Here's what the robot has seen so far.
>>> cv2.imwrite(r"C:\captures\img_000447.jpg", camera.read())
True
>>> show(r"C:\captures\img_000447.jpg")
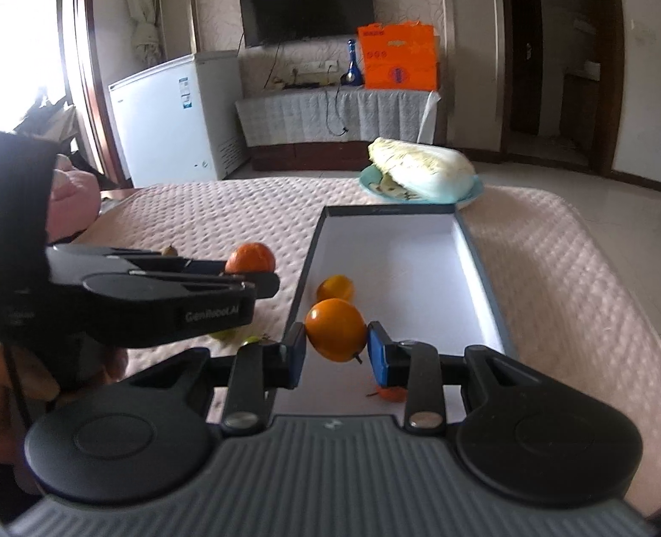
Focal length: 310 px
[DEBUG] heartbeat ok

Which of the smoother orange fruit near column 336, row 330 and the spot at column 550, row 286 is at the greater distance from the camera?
the spot at column 550, row 286
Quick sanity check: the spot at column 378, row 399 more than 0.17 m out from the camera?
yes
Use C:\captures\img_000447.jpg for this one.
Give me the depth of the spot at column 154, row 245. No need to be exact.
0.46 m
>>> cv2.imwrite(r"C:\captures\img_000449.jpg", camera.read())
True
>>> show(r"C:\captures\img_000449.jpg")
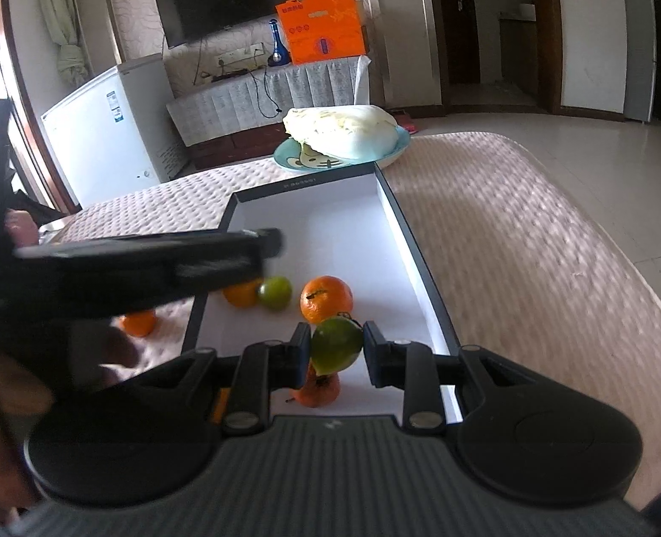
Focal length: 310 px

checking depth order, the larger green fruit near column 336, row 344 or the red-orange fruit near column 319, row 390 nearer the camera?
the larger green fruit
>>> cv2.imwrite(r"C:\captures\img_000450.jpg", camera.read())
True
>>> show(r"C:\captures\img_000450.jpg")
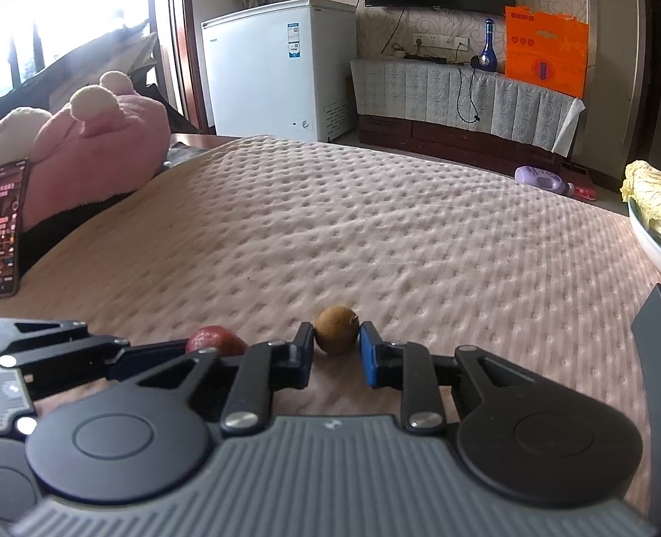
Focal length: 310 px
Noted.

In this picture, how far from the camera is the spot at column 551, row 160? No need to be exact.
1.20 m
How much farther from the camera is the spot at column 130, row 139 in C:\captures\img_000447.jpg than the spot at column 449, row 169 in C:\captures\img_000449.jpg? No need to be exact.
1.39 m
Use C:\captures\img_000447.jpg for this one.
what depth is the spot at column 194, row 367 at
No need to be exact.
0.08 m
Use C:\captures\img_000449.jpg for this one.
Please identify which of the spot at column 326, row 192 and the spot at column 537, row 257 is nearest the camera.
the spot at column 537, row 257
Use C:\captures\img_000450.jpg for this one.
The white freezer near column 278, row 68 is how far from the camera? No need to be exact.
1.43 m
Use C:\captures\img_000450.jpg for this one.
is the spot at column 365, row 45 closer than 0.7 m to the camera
no
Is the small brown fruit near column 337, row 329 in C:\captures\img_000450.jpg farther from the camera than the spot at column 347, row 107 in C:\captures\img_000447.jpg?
no
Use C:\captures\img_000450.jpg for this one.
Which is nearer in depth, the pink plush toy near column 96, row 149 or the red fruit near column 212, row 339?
the red fruit
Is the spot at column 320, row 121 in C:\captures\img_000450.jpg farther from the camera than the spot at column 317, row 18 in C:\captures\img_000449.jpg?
yes
